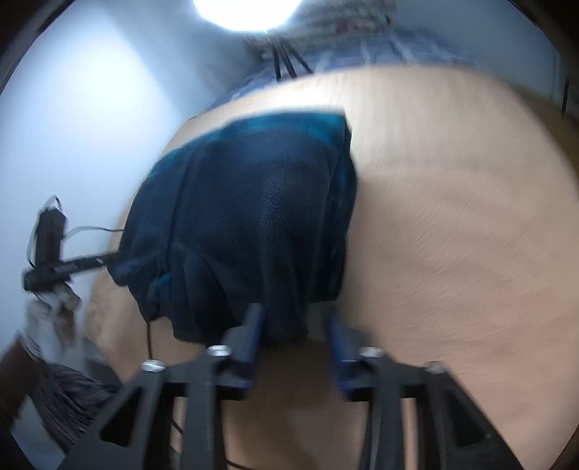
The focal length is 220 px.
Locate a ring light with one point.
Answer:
[250, 11]

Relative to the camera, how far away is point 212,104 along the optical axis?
704 mm

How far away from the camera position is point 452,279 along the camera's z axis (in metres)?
0.152

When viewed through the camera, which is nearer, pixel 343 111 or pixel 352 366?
pixel 352 366

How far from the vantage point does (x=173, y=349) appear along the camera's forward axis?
0.758ft

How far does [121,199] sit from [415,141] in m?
0.706

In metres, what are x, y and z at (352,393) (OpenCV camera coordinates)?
(0.022, 0.052, 0.064)

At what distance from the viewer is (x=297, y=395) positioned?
0.506 feet

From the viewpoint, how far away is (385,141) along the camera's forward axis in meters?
0.257

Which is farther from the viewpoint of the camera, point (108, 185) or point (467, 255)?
point (108, 185)

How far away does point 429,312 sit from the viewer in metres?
0.147

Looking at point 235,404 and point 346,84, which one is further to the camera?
point 346,84

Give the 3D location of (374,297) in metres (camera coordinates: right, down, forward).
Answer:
(0.069, 0.042, 0.173)

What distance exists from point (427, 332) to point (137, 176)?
74.8 centimetres

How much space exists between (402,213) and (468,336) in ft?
0.441

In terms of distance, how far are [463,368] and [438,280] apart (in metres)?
0.079

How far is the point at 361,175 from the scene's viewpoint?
9.70 inches

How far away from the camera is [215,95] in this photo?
2.314ft
